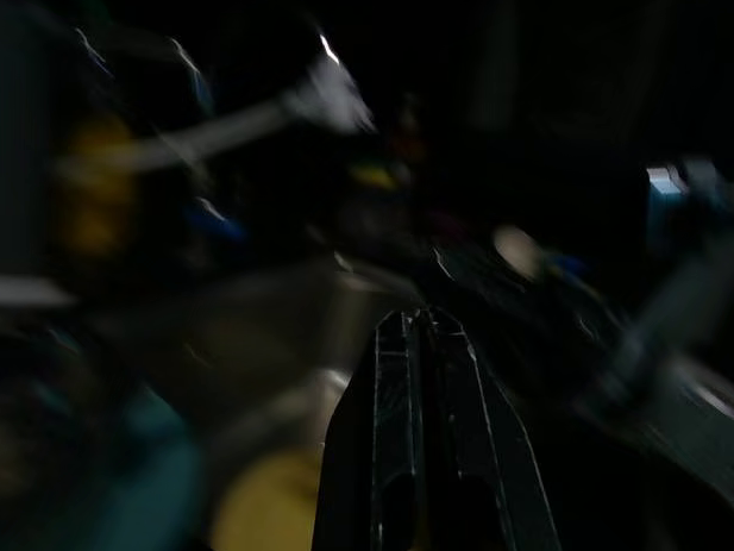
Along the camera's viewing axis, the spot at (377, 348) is 87 millimeters out.
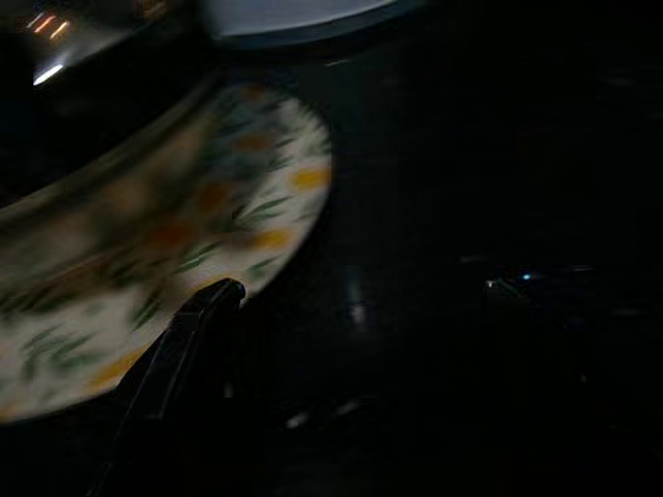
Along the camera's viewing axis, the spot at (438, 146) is 182 millimeters out.
